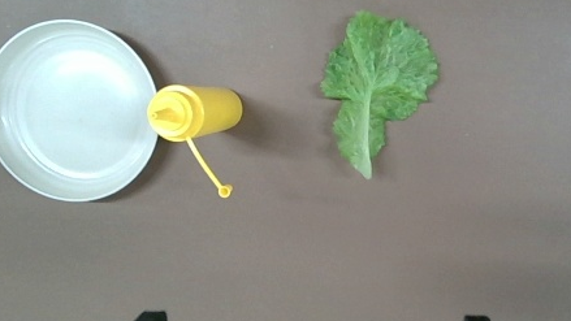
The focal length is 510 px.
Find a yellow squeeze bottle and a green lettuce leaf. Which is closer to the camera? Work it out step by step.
Yellow squeeze bottle: at (184, 112), depth ≈ 41.4 cm
Green lettuce leaf: at (380, 73), depth ≈ 53.5 cm
Comparison: 41.4 < 53.5
Closer to the camera: yellow squeeze bottle
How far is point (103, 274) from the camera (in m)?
0.589
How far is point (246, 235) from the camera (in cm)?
57.8
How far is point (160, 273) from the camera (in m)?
0.587
